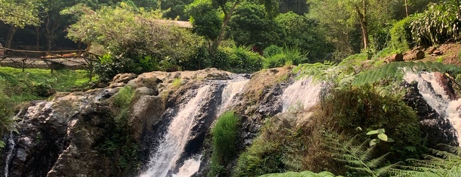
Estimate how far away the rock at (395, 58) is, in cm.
828.1
